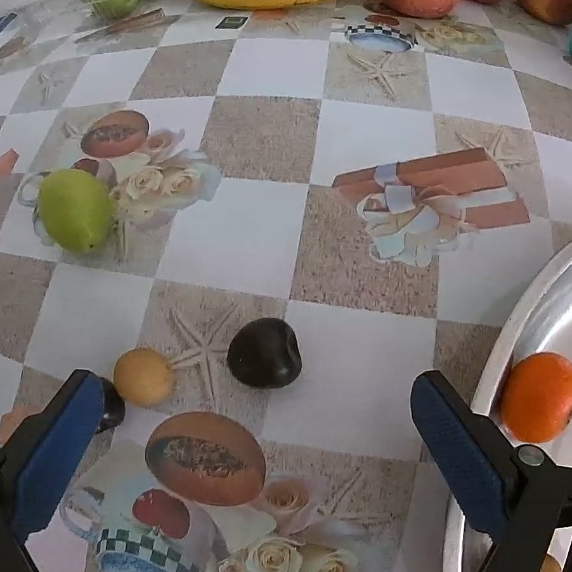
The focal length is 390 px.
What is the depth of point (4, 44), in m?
0.362
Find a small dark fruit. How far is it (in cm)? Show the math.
Position in the image: (264, 357)
Edges: (227, 355), (299, 351)
Apparent size = sqrt((299 - 227)**2 + (355 - 351)**2) = 72 px
Physical size ~ 2.8 cm
Depth = focal length * physical size / apparent size = 390 * 2.8 / 72 = 15.2 cm
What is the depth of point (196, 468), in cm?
14.7
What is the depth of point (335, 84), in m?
0.216
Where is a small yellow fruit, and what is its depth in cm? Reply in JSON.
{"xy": [141, 377], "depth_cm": 14.7}
